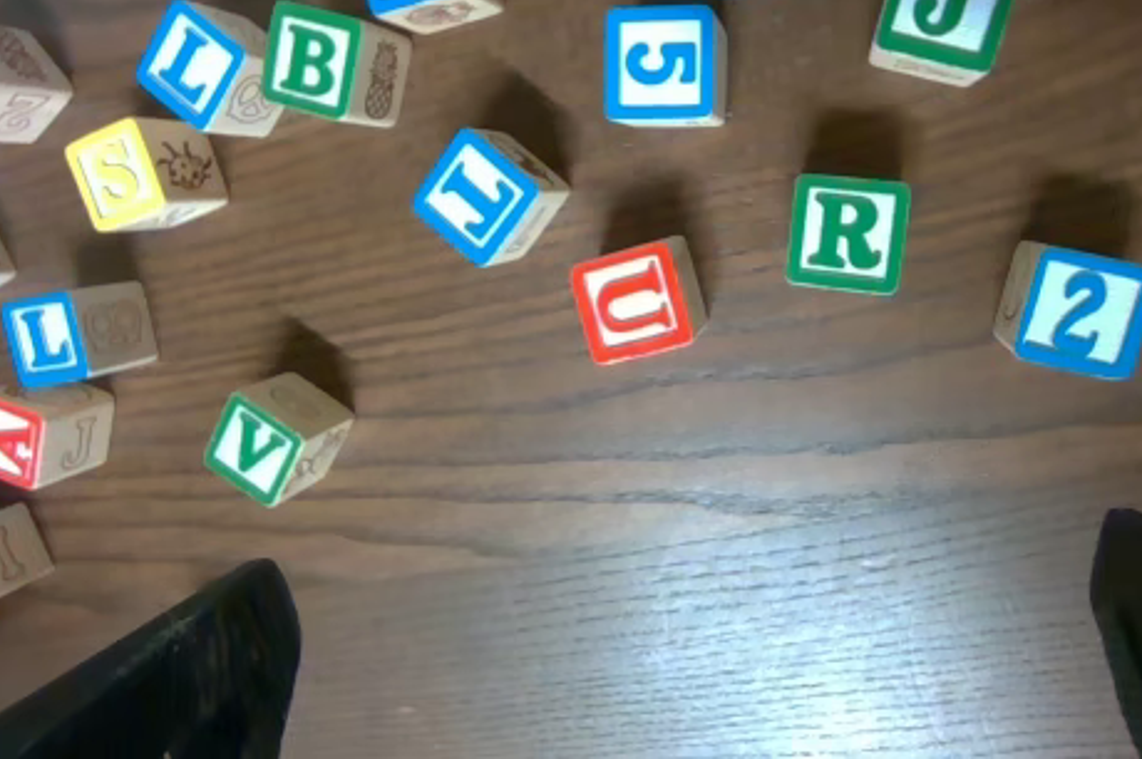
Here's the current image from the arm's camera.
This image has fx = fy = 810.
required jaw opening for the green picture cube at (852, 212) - 2.9 cm.
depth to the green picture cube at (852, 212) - 21.3 cm.
